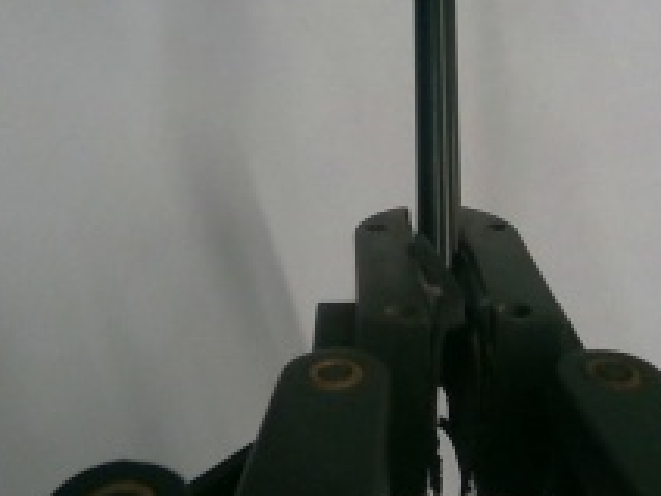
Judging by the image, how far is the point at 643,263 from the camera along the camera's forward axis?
17.7cm

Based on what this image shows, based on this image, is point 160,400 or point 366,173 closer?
point 160,400

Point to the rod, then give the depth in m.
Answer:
(434, 48), 0.102 m

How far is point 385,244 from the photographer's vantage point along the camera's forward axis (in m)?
0.098

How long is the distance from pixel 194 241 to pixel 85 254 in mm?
22

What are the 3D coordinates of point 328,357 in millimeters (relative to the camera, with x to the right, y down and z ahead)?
(0, 12, 76)

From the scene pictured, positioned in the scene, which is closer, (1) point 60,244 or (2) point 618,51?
(1) point 60,244

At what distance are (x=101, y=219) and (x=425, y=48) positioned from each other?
8.0cm

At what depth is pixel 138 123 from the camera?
0.498 feet

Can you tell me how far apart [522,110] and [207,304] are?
96 mm

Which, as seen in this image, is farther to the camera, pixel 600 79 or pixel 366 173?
pixel 600 79

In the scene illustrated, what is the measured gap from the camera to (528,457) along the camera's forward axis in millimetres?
77

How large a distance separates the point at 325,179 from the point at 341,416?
0.325 feet

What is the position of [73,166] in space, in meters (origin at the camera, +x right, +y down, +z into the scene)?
(-0.054, -0.017, 0.147)

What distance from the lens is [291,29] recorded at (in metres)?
0.166

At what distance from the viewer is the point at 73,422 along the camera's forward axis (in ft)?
0.449

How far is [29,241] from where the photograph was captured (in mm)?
142

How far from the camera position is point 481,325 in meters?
0.081
